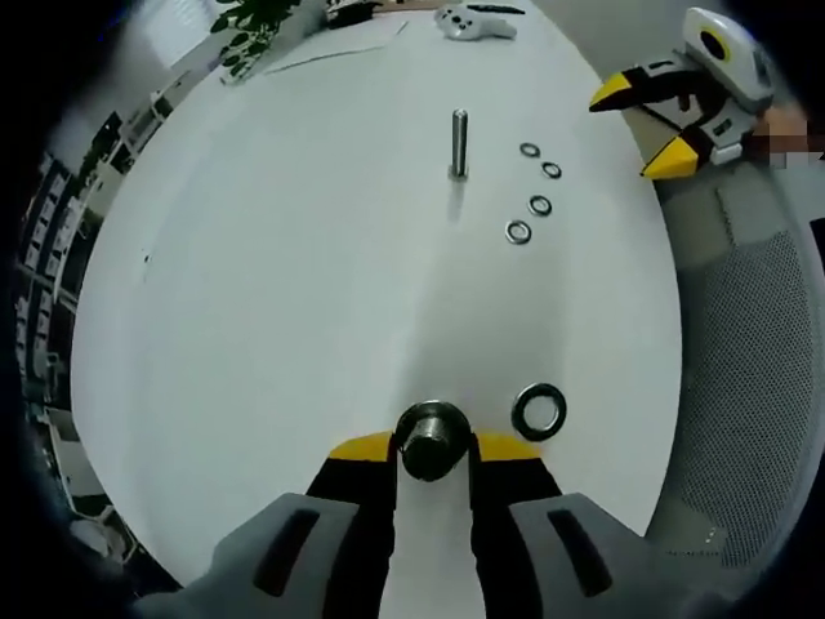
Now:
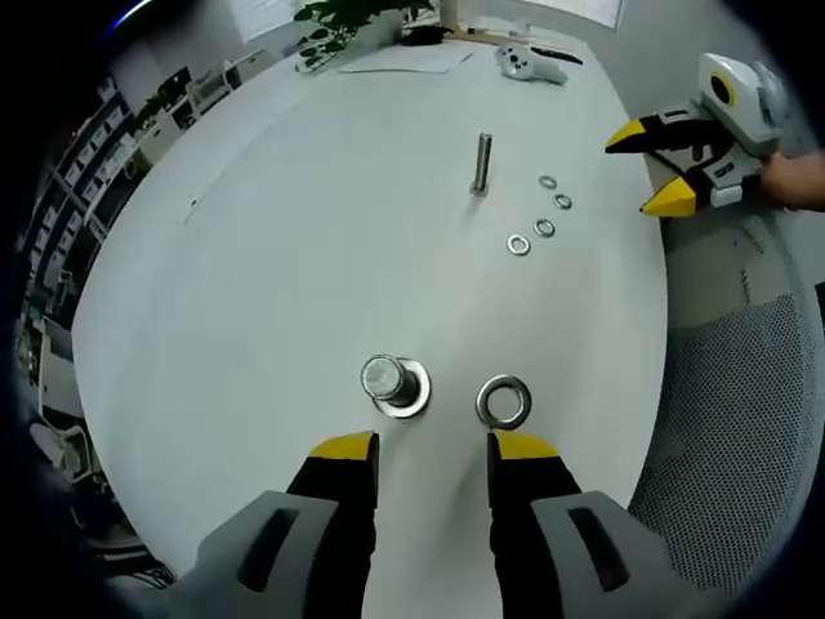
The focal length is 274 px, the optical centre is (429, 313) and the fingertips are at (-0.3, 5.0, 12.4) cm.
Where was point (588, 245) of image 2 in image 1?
[589, 217]
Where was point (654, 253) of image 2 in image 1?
[653, 212]
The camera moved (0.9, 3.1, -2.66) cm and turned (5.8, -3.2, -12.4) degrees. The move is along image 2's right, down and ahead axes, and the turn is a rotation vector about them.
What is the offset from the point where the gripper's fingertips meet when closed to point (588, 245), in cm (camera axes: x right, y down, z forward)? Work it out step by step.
Match in image 1: (589, 217)
Lens distortion: noticeable, but triangulation still works here
Corrected for the turn = (589, 217) rotated by (-5.8, 3.2, 12.4) degrees = (620, 282)
Parallax in y = 282 - 245 = 37 px
Pixels from centre = 282 - 313 = -31 px
Depth = (focal length × move down - pixels from centre × move ahead) / parallax = (274 × 3.1 - (-31) × (-2.66)) / 37 = (849.4 - 82.46) / 37 = 766.94 / 37 = 20.7 cm
Right of the camera ≈ 14.1 cm
Down from the camera ≈ -6.0 cm
Offset = (right, down, depth) - fingertips = (14.1, -6.0, 20.7) - (-0.3, 5.0, 12.4) = (14.4, -11.0, 8.3) cm
Would the fingertips close on that exact spot? no
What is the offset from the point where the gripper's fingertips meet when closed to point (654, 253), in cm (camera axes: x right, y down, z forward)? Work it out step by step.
Match in image 1: (653, 212)
Lens distortion: noticeable, but triangulation still works here
Corrected for the turn = (653, 212) rotated by (-5.8, 3.2, 12.4) degrees = (688, 291)
Parallax in y = 291 - 253 = 38 px
Pixels from centre = 291 - 313 = -22 px
Depth = (focal length × move down - pixels from centre × move ahead) / parallax = (274 × 3.1 - (-22) × (-2.66)) / 38 = (849.4 - 58.52) / 38 = 790.88 / 38 = 20.8 cm
Right of the camera ≈ 23.5 cm
Down from the camera ≈ -6.3 cm
Offset = (right, down, depth) - fingertips = (23.5, -6.3, 20.8) - (-0.3, 5.0, 12.4) = (23.8, -11.3, 8.4) cm
Would the fingertips close on that exact spot? no
